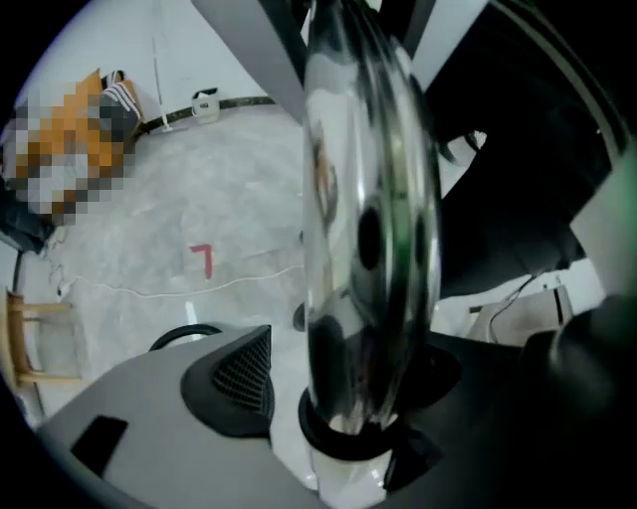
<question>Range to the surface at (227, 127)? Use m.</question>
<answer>about 0.817 m</answer>
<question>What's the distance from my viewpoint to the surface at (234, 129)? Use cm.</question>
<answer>about 82.1 cm</answer>
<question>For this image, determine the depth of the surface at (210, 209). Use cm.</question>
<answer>about 58.8 cm</answer>
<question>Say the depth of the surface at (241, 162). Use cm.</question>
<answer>about 72.4 cm</answer>
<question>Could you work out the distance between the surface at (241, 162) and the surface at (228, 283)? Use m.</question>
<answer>about 0.678 m</answer>
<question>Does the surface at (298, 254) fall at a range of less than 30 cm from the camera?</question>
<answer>no</answer>
